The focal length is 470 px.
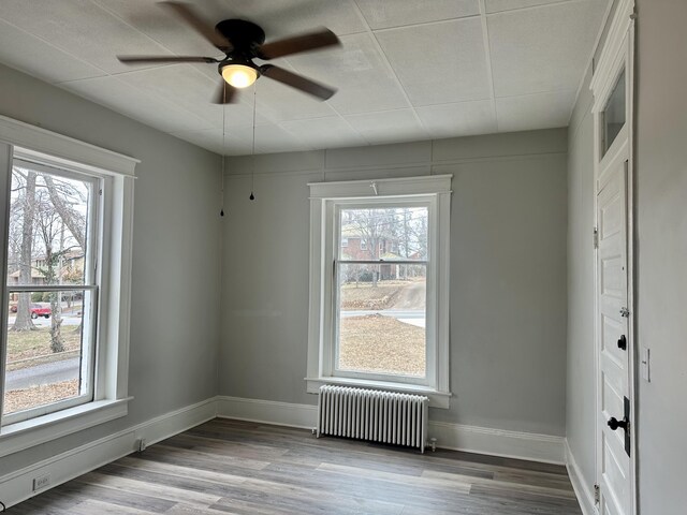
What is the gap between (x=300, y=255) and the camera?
15.4 feet

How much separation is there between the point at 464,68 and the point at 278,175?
8.02ft

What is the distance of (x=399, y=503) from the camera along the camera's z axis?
3.10 metres

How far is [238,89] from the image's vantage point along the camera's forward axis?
10.3 ft

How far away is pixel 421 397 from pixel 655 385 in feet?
8.98

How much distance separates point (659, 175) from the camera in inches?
57.7

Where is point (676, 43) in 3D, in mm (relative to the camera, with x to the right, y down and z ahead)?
(934, -600, 1321)

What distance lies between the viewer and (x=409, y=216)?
445 centimetres

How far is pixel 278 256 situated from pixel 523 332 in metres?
2.40

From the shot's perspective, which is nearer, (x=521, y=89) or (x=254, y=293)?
(x=521, y=89)

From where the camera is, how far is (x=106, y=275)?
3701mm

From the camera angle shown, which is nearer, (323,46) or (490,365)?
(323,46)

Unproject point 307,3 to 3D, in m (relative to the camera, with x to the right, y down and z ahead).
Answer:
(-0.16, -1.16, 2.15)

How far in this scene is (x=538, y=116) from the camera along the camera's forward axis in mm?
3639

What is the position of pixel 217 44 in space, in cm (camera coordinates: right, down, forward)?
(-66, -111, 245)

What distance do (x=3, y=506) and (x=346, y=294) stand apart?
2983 millimetres

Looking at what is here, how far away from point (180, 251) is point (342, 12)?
113 inches

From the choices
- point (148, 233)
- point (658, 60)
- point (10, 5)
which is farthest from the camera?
point (148, 233)

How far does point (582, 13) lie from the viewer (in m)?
2.21

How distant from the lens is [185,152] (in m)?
4.43

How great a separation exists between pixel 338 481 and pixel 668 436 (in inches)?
99.0

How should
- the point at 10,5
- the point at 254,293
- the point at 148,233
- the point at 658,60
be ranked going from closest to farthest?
the point at 658,60
the point at 10,5
the point at 148,233
the point at 254,293

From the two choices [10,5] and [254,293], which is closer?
[10,5]
